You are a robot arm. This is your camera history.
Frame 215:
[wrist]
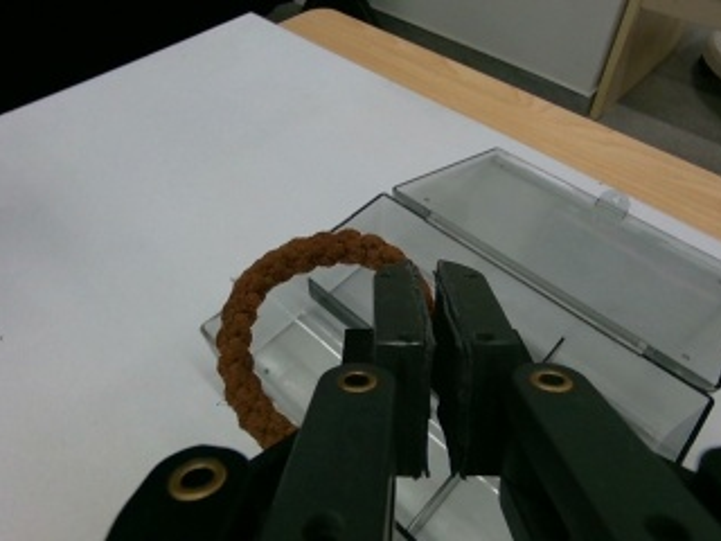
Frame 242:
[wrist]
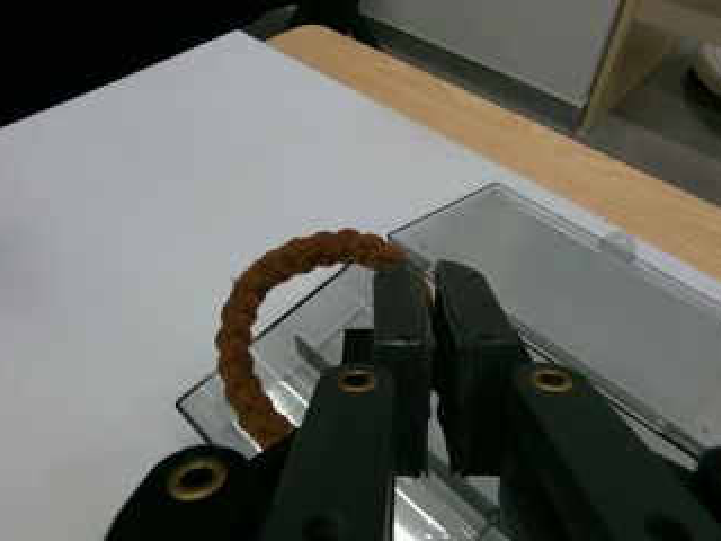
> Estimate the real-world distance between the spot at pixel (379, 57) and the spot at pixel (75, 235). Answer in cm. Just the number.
33.3
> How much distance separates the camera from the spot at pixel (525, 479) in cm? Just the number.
6.6
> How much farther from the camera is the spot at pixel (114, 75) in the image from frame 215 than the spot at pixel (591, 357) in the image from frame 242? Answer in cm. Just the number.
19.9
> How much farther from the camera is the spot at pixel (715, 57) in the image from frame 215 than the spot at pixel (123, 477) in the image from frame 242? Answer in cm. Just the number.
121.7
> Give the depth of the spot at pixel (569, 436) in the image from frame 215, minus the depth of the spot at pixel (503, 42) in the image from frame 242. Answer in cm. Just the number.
-133.1
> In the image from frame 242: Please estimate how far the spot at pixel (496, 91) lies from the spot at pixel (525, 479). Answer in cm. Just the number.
157.0
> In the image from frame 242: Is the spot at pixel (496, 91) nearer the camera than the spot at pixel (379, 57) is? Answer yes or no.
no
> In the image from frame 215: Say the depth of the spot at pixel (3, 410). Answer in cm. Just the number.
24.9
